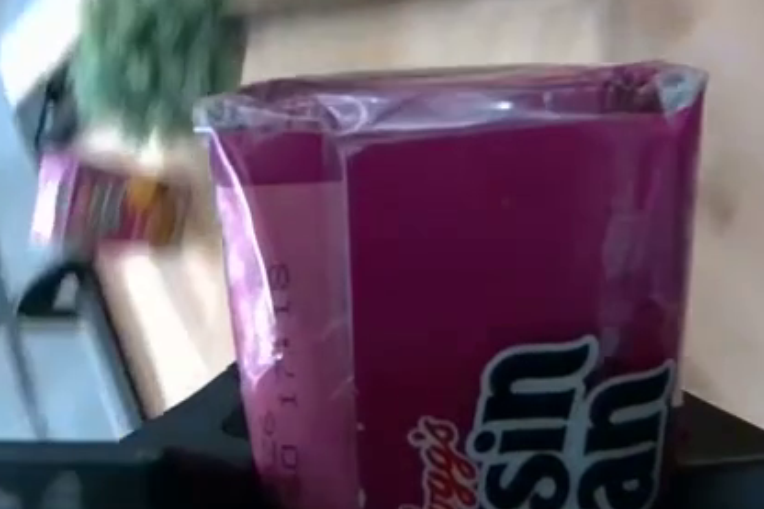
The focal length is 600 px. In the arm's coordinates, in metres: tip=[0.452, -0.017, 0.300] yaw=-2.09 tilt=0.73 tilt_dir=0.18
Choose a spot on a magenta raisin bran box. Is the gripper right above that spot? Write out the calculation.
Magenta raisin bran box: at (487, 291)
Going straight down, the gripper lands at: (634, 330)
Gap right in the image ≈ 0.029 m (measured in the arm's xy plane; from this camera angle, the point appears left of the landing spot)
Gap up in the image ≈ 0.002 m
Image right, in the arm's axes = (cos(yaw), sin(yaw)) = (cos(-2.09), sin(-2.09)) = (-0.496, -0.868)
Image up, in the arm's axes = (-sin(yaw), cos(yaw)) = (0.868, -0.496)
Move = gap right * image right + gap up * image up = 0.029 * (-0.496, -0.868) + 0.002 * (0.868, -0.496) = (-0.013, -0.026) m
New position = tip + move = (0.452, -0.017) + (-0.013, -0.026) = (0.439, -0.043) m
Length of the move = sqrt((-0.013)^2 + (-0.026)^2) = 0.029 m
Lined up (within 0.02 m)? 0.029 >= 0.02, so no
